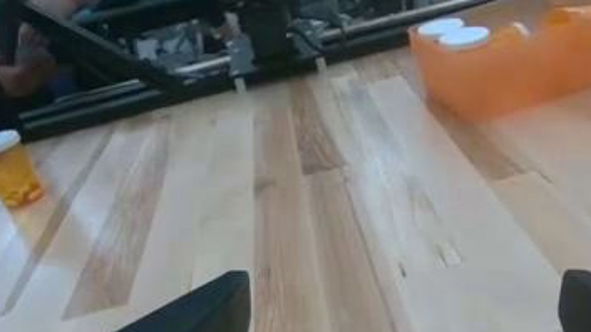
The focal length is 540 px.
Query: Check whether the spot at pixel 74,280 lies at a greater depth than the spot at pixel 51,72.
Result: no
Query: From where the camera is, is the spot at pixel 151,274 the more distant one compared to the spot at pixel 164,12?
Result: no
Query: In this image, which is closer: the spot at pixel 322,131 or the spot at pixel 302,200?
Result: spot at pixel 302,200
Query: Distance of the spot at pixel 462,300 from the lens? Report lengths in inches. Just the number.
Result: 11.4
